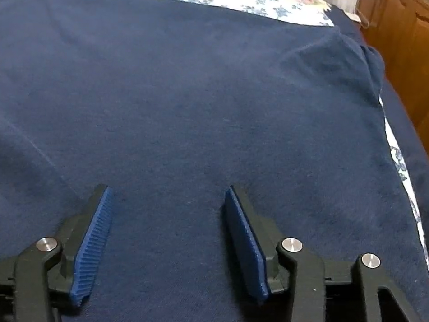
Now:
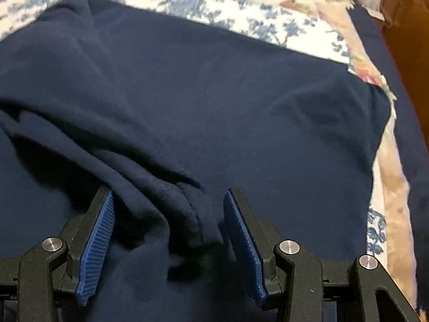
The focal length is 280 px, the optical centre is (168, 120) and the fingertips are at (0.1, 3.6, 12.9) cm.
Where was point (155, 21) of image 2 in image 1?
[155, 5]
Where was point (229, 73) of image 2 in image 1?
[233, 40]
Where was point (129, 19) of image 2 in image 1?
[128, 6]
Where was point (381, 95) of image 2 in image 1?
[375, 54]
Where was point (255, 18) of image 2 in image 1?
[246, 4]
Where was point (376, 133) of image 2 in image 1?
[376, 83]
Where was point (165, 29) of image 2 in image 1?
[165, 11]
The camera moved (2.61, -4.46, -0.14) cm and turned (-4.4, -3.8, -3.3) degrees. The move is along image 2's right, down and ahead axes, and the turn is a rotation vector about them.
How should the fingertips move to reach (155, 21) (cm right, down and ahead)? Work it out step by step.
Same point in image 1: (155, 5)
Lens distortion: too large to triangulate
Depth ≈ 28.5 cm
Right of the camera ≈ -1.3 cm
Down from the camera ≈ -10.6 cm
Offset = (right, down, depth) − fingertips = (-1.3, -10.6, 28.5) − (0.1, 3.6, 12.9) = (-1.4, -14.2, 15.6) cm
Between the fingers? no
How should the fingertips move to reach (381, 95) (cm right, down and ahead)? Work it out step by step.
Same point in image 1: (375, 54)
Lens distortion: too large to triangulate
Depth ≈ 18.1 cm
Right of the camera ≈ 17.7 cm
Down from the camera ≈ -2.1 cm
Offset = (right, down, depth) − fingertips = (17.7, -2.1, 18.1) − (0.1, 3.6, 12.9) = (17.6, -5.7, 5.2) cm
Between the fingers? no
